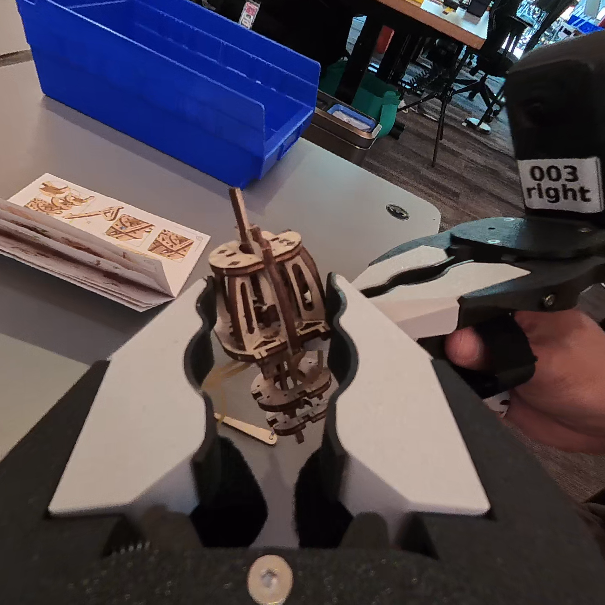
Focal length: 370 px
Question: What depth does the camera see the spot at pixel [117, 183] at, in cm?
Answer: 37.6

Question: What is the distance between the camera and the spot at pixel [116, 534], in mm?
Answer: 55

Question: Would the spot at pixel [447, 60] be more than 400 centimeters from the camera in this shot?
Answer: No

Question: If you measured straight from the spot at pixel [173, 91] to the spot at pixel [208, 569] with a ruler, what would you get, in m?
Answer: 0.434

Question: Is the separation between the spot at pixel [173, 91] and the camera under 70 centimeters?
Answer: Yes

